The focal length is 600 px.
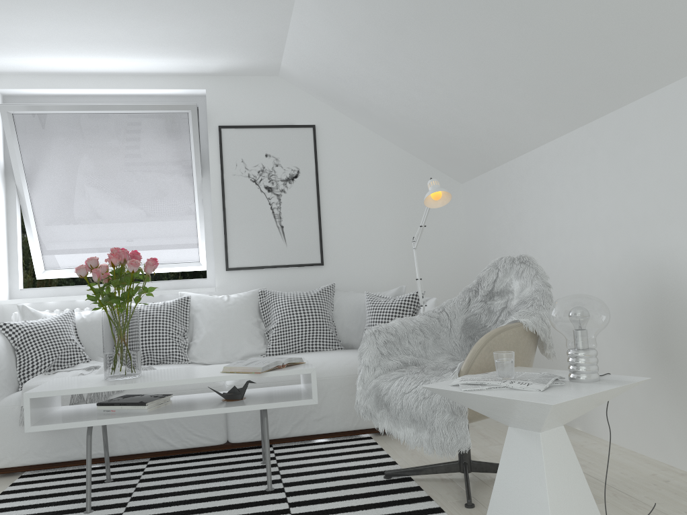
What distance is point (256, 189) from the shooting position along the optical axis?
442 centimetres

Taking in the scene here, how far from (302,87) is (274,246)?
1.22 metres

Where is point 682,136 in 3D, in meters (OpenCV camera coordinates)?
(1.38, -0.49, 2.44)

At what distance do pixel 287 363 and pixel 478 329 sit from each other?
91cm

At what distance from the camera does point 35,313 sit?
11.7 ft

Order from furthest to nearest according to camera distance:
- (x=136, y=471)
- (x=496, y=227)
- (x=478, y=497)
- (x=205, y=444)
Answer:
(x=496, y=227), (x=205, y=444), (x=136, y=471), (x=478, y=497)

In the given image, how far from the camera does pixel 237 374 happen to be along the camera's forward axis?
259 cm

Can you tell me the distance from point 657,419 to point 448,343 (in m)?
0.97

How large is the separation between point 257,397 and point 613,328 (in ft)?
5.80

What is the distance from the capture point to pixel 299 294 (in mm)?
3989

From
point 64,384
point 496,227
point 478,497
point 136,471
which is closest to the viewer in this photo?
point 478,497

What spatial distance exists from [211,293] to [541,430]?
2.96 metres

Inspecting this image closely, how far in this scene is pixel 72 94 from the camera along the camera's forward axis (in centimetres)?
434

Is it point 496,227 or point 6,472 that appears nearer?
point 6,472

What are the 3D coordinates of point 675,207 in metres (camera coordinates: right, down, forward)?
(1.39, -0.21, 2.49)

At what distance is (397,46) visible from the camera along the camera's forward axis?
10.7ft

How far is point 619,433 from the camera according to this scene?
116 inches

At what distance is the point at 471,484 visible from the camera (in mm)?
2517

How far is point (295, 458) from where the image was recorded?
3053 mm

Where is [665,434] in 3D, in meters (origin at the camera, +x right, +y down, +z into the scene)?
(1.41, 0.78, 2.62)

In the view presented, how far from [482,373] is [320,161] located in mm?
2767

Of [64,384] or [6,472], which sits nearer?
[64,384]

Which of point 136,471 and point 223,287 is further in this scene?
point 223,287
